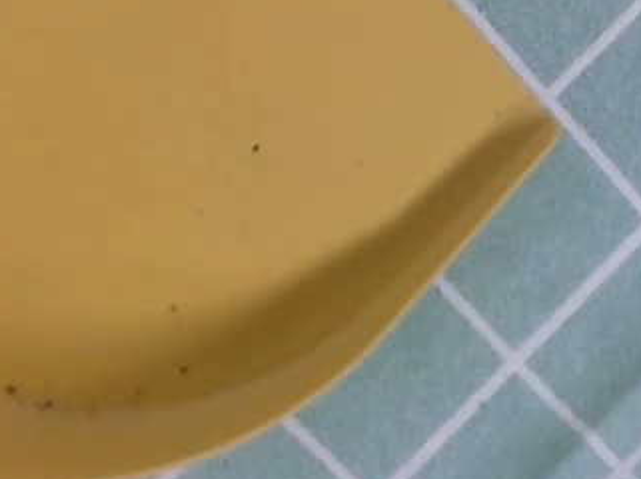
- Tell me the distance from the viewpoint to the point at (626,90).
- approximately 289 mm
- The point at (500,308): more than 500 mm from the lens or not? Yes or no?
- no
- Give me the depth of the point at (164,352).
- approximately 274 mm
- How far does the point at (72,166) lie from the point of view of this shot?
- approximately 270 mm
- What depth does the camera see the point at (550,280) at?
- approximately 288 mm
